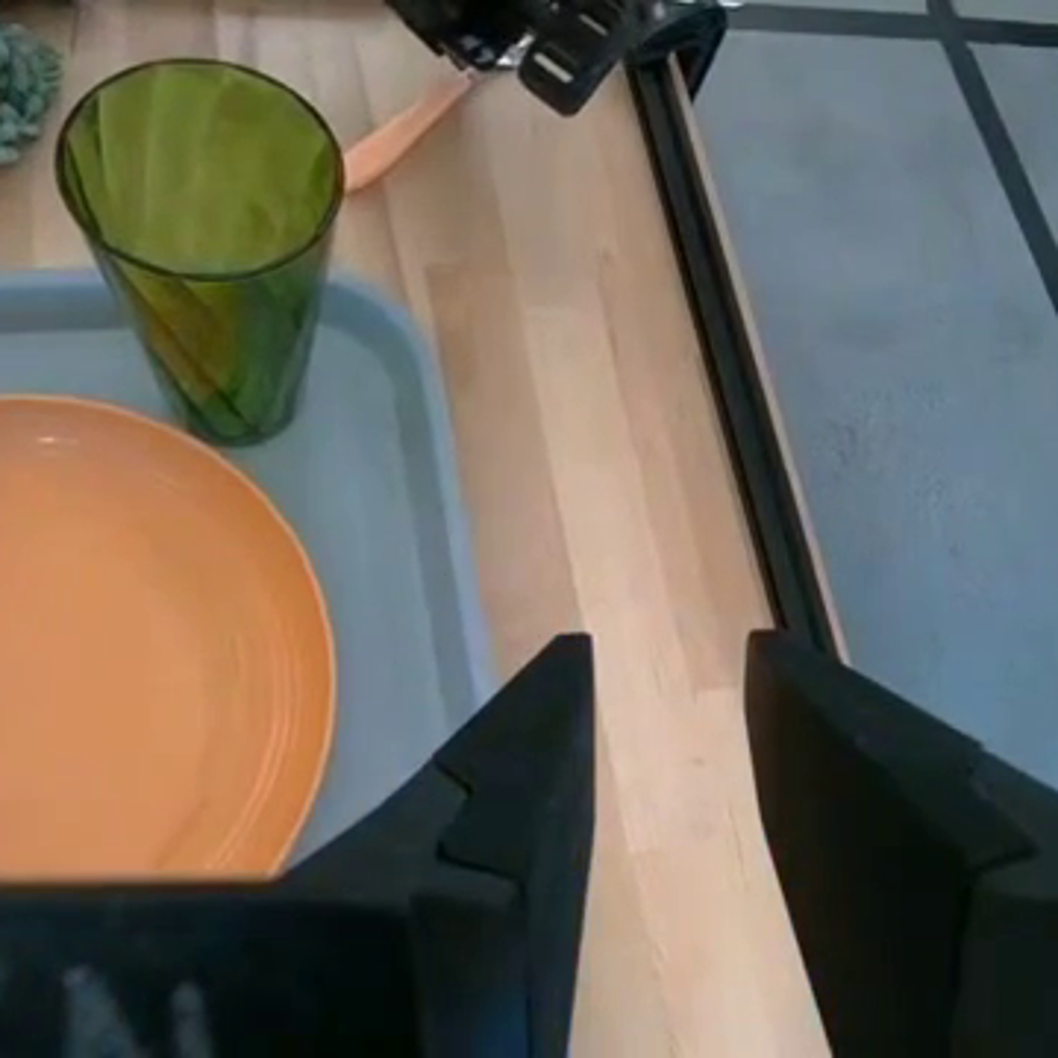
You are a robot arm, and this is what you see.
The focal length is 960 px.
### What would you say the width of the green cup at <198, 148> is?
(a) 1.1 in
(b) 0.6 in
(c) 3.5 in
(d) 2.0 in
c

